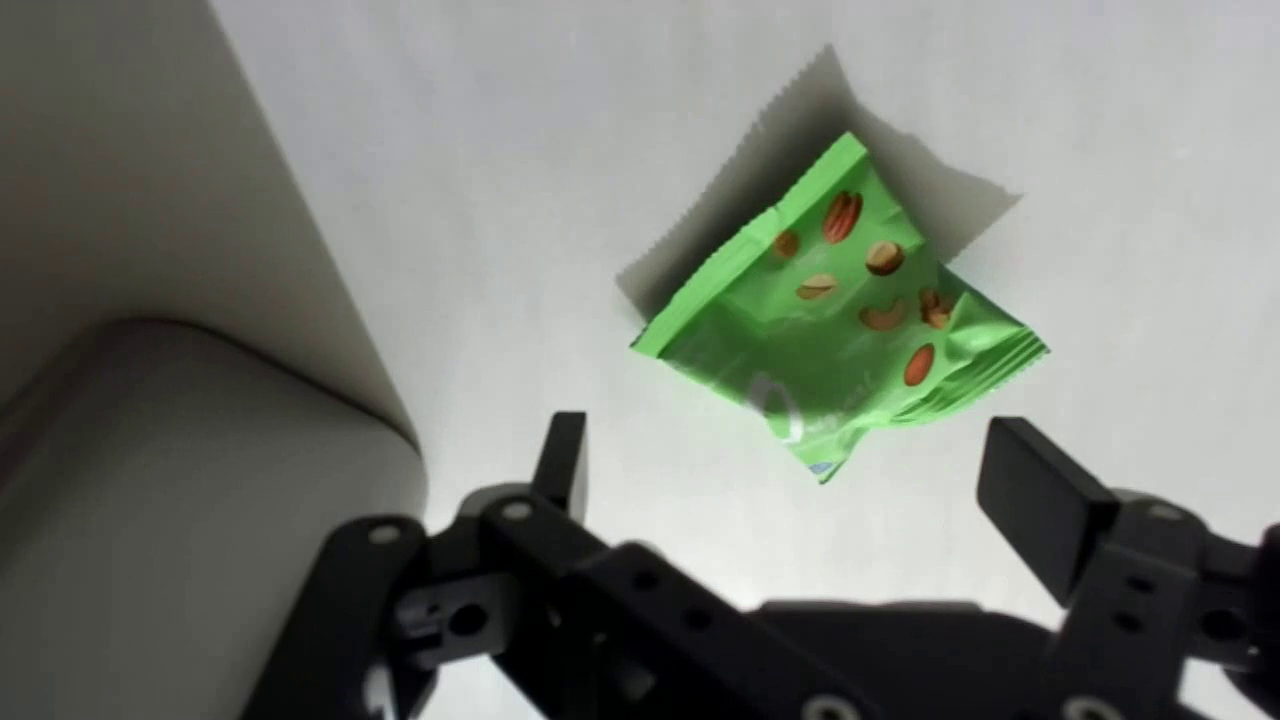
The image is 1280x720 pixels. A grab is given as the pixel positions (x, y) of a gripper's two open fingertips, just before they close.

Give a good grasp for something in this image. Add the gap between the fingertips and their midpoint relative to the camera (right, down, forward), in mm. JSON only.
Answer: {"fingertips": [[747, 421], [948, 233]], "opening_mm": 90, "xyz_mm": [65, -10, 243]}

